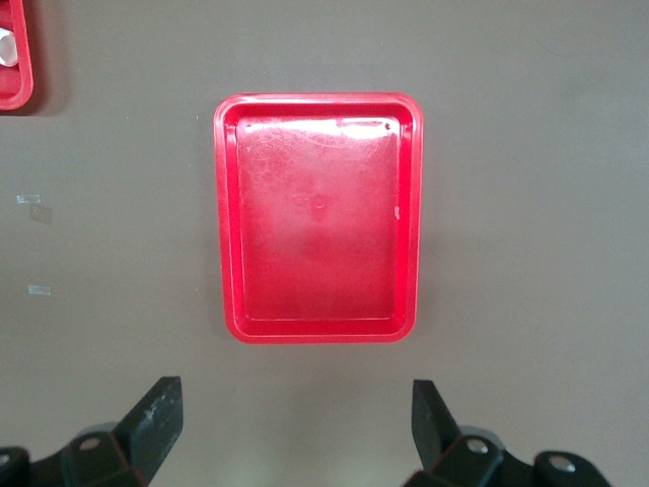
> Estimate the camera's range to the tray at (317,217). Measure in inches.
Close to 21 inches.
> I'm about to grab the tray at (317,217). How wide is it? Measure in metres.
Approximately 0.27 metres.
